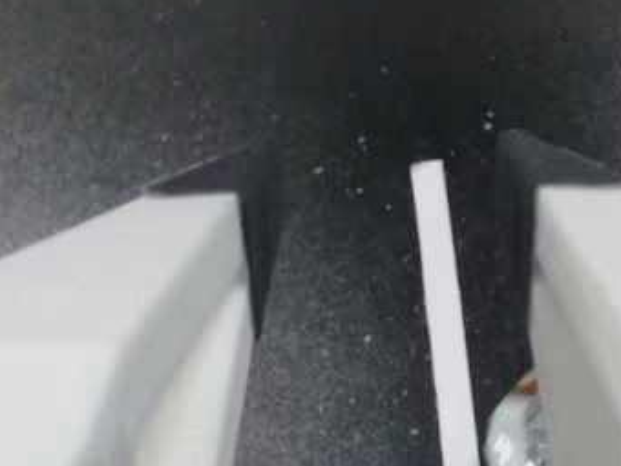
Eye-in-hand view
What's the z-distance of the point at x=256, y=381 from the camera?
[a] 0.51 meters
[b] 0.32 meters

b

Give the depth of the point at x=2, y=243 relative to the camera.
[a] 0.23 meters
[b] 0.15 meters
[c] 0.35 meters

c

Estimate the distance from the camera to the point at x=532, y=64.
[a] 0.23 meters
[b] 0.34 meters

b

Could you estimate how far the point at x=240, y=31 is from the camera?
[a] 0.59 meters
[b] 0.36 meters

b

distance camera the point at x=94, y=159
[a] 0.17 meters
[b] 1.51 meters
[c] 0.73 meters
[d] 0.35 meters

d

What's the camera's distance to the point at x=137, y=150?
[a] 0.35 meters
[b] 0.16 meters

a

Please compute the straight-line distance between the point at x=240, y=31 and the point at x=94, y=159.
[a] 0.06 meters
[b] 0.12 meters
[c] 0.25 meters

a

